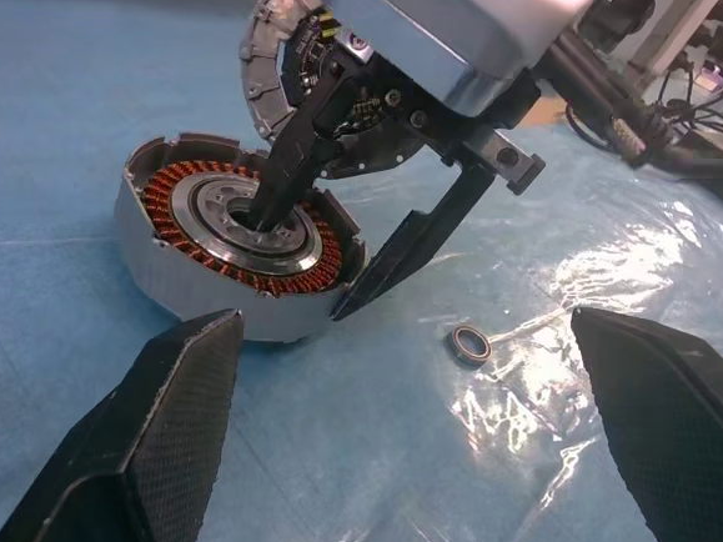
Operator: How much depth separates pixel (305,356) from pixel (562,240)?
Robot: 16.3 centimetres
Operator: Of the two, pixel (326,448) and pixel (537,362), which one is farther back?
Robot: pixel (537,362)
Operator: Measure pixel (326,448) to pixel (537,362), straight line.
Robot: 12.2 centimetres
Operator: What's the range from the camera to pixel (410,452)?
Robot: 16.2 centimetres
